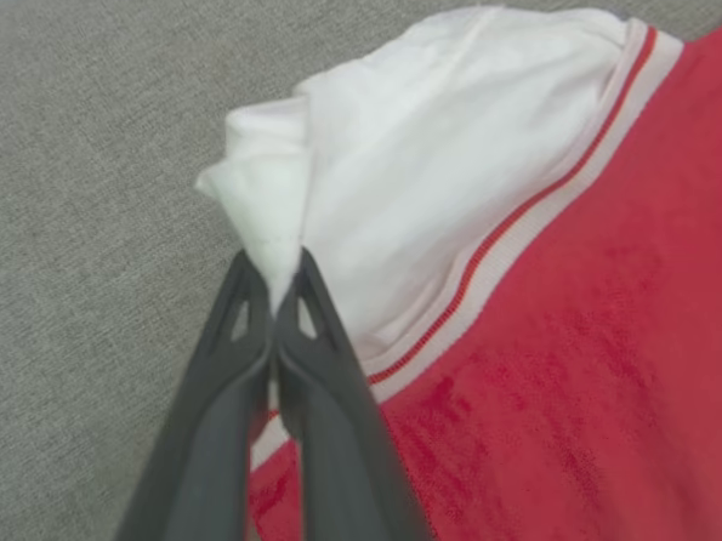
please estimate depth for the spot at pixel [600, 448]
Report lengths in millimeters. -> 174 mm, roughly.
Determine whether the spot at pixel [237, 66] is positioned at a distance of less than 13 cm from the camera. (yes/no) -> no
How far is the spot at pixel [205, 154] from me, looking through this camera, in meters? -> Depth: 0.190 m.
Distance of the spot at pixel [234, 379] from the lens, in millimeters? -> It's 75 mm away.
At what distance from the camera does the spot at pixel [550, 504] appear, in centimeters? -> Somewhere near 17.0 cm.
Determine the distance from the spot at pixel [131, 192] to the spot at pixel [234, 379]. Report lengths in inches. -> Straight line: 5.2 in.
